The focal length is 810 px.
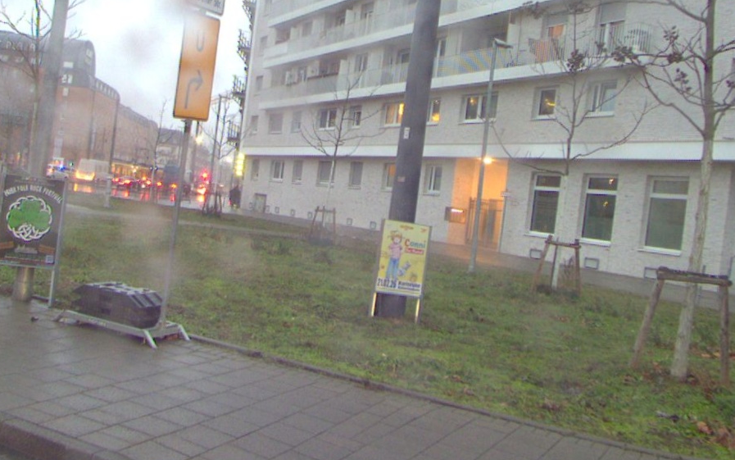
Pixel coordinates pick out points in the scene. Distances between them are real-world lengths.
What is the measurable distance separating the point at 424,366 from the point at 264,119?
49.3m

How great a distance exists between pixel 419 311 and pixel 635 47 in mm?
4440

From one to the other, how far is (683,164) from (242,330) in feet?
73.0

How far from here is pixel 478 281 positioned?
1772 cm

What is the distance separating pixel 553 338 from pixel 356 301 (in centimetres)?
264

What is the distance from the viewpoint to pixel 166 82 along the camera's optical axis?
6.84 metres

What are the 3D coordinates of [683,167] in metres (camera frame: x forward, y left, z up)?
(27.24, -10.00, 1.94)

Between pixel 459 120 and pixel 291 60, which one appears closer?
pixel 459 120

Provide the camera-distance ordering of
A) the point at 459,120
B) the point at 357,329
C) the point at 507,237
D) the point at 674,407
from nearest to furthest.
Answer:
the point at 674,407 → the point at 357,329 → the point at 507,237 → the point at 459,120

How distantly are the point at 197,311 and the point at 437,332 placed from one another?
2929mm

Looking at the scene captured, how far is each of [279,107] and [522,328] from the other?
1701 inches

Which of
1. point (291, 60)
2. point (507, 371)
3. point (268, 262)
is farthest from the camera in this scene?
point (291, 60)

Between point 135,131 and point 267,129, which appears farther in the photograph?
point 267,129

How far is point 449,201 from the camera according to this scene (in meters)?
37.6

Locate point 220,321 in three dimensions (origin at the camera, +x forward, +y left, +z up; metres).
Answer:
(8.48, 1.58, -0.93)

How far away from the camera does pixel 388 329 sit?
9.73 m

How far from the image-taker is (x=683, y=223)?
29565 millimetres

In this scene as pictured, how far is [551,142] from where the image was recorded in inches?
1244

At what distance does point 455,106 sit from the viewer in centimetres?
3696

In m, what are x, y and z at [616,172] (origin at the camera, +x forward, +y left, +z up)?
(29.52, -8.61, 1.94)

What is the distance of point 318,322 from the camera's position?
9.54 m

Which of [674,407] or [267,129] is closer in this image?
[674,407]

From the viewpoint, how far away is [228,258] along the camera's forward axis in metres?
15.2
